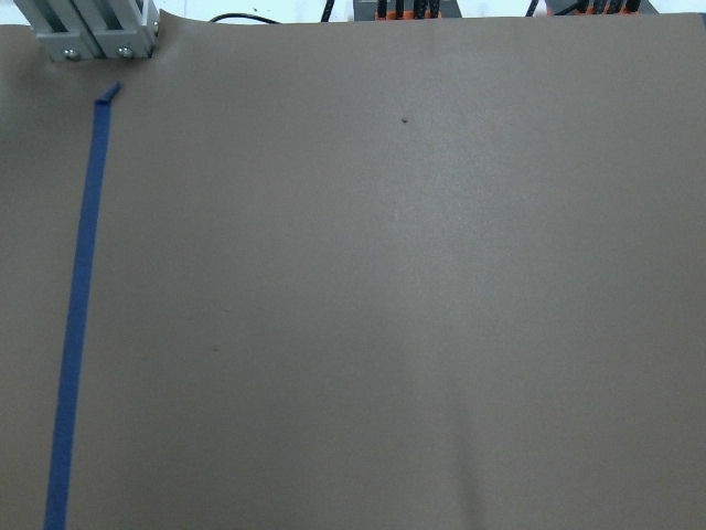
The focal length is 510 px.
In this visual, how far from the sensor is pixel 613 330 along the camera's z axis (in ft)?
0.909

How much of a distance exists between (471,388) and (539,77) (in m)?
0.206

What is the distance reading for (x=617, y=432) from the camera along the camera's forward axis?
25.9 cm

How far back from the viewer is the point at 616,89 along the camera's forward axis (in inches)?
12.96

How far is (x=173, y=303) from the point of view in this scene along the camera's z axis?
0.277 m

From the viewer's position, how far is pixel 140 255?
0.286m

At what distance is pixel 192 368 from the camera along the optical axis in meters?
0.266

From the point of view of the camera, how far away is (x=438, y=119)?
319 mm

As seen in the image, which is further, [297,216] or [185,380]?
[297,216]

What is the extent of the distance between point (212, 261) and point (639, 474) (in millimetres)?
247

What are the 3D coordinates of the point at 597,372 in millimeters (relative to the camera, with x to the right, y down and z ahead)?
(128, 58, 269)

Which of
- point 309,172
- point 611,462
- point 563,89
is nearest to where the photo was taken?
point 611,462

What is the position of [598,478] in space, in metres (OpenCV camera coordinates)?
(0.121, 0.106, 0.252)

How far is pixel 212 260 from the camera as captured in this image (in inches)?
11.25

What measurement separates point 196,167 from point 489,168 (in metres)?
0.176

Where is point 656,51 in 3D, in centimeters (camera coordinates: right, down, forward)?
(20.3, -14.2, 34.0)

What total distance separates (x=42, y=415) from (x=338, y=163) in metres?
0.208

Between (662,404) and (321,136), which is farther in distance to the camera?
(321,136)

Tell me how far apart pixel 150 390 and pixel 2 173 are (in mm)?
162

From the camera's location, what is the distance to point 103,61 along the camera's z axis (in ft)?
1.075

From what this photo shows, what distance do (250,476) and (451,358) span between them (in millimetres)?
117

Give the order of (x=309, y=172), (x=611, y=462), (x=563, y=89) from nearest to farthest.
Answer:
(x=611, y=462)
(x=309, y=172)
(x=563, y=89)

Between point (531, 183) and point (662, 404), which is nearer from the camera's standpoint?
point (662, 404)
